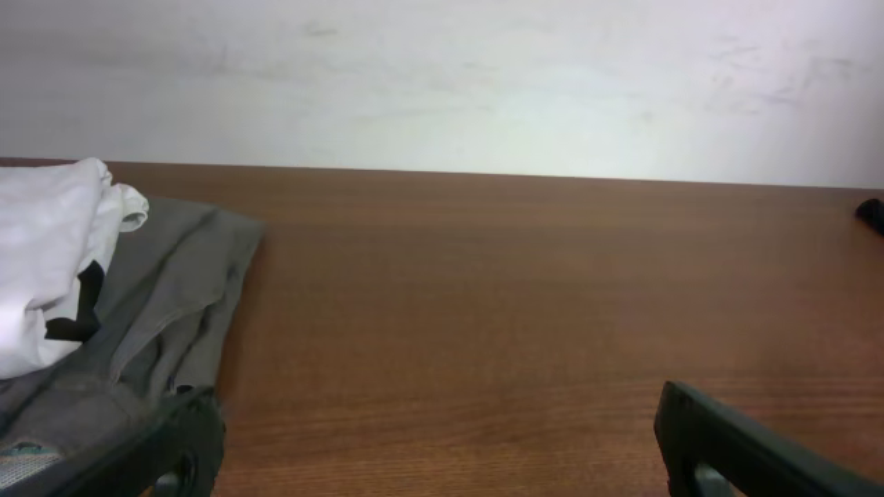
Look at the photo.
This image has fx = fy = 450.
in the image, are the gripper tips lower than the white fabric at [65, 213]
Yep
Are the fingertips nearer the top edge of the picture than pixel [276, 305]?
Nope
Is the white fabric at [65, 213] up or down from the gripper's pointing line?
Down
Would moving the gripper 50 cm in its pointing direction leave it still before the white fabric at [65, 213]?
Nope
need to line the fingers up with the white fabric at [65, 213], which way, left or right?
Left
